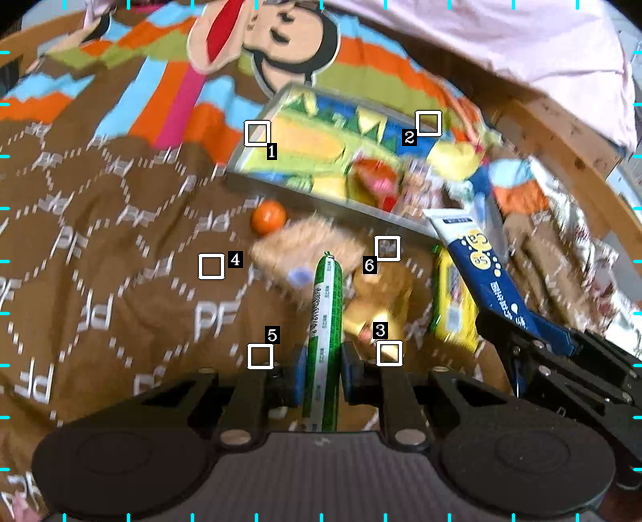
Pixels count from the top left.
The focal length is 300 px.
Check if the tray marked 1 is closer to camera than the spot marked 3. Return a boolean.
False
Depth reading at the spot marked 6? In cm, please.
31 cm.
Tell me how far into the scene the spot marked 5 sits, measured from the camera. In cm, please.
20 cm.
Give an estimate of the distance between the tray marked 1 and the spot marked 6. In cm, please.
22 cm.
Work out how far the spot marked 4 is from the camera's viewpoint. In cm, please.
22 cm.
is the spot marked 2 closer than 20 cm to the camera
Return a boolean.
False
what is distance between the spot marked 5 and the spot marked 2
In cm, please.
51 cm.
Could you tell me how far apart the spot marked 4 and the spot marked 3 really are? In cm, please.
16 cm.
